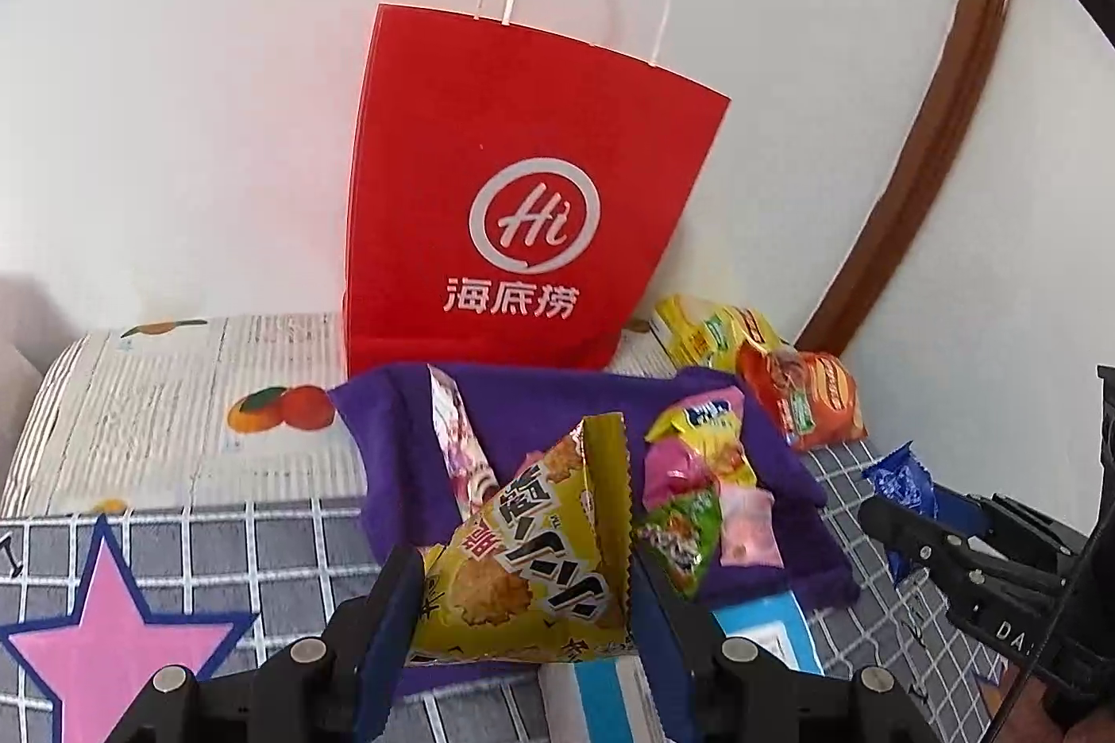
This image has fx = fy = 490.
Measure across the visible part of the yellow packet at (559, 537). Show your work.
Actual span ≈ 4.2 cm
Edges: (452, 536), (631, 538)
Span in the image = √((631 - 452)² + (538 - 536)²) = 179 px
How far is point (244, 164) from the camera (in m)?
0.29
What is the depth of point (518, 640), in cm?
10.3
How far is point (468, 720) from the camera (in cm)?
22.3
